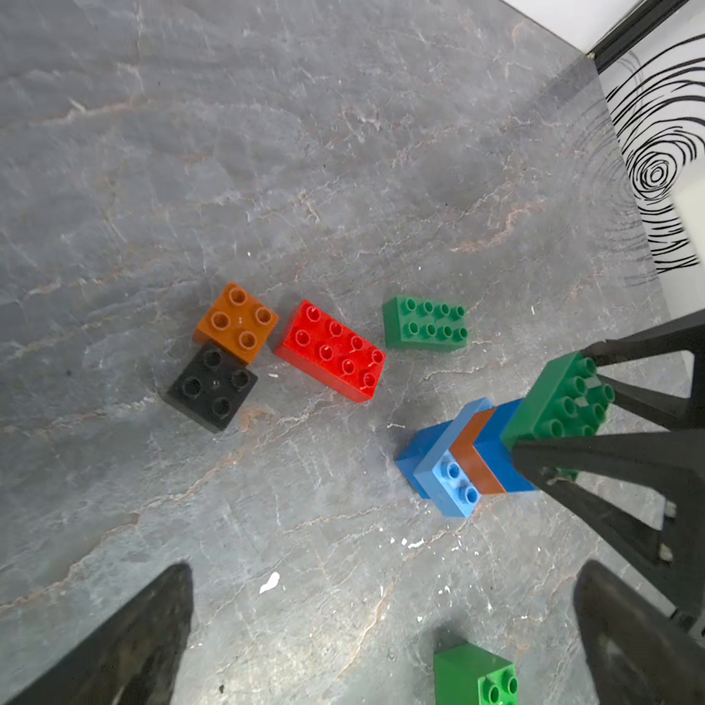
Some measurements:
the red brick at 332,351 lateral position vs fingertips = 0.028m to the left
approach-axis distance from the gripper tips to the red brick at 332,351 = 0.147m
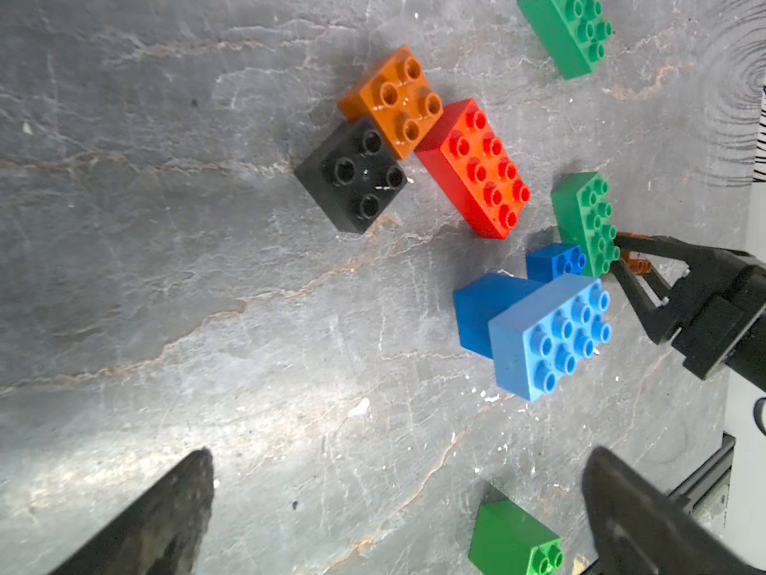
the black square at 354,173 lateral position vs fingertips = 0.015m to the left
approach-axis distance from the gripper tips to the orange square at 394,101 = 0.100m
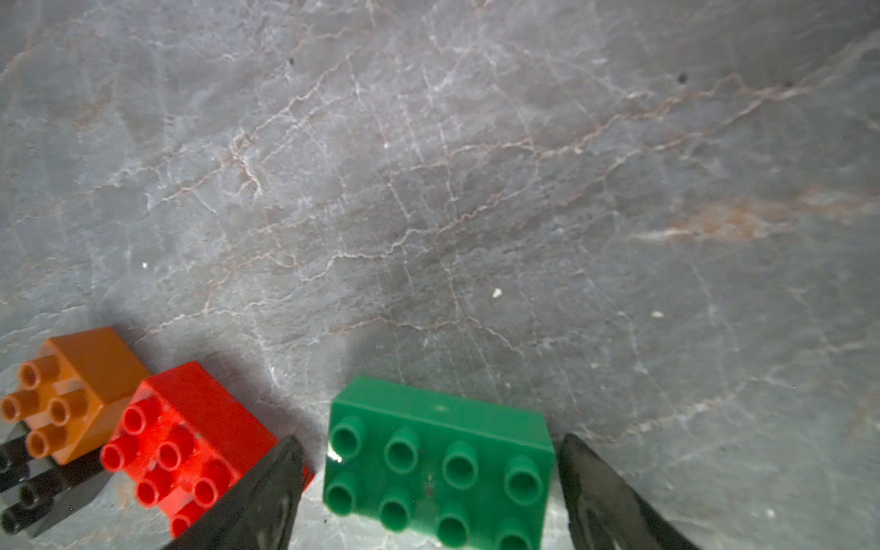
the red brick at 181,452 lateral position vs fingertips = 0.081m to the left
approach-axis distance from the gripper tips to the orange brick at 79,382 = 0.017m
